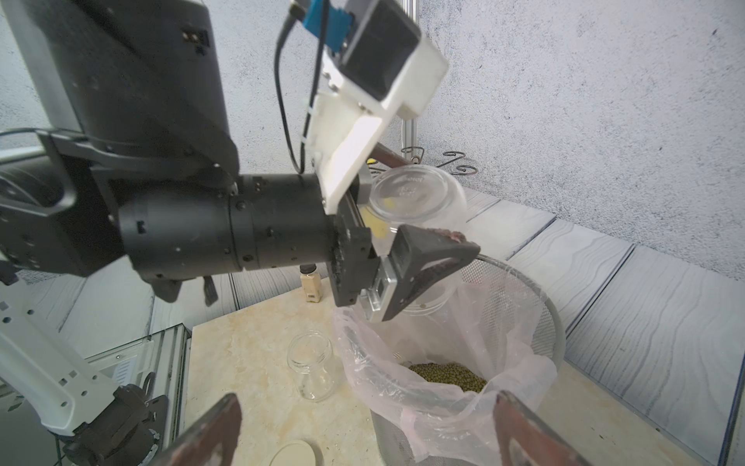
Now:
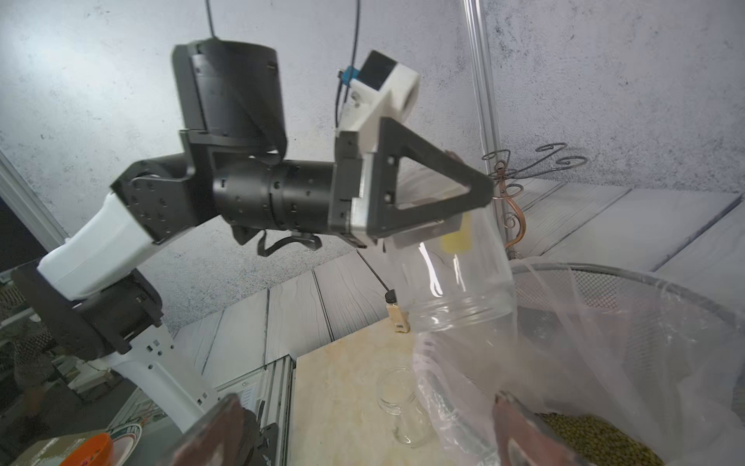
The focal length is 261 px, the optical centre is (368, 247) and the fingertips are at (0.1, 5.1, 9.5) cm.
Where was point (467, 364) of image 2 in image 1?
[375, 324]
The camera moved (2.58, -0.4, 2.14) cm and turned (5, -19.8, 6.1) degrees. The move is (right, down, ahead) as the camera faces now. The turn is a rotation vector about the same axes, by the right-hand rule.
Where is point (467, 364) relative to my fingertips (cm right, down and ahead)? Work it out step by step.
Match in image 1: (375, 324)
Lens distortion: small, but non-square pixels can throw off triangulation
Depth by eye ≈ 29.6 cm
Right of the camera ≈ 11.2 cm
Down from the camera ≈ 12.2 cm
From the fingertips = (right, down, depth) - fingertips = (11.2, 12.2, 29.6) - (0.1, 5.1, 9.5) = (11.1, 7.1, 20.1) cm
Between the fingers? no
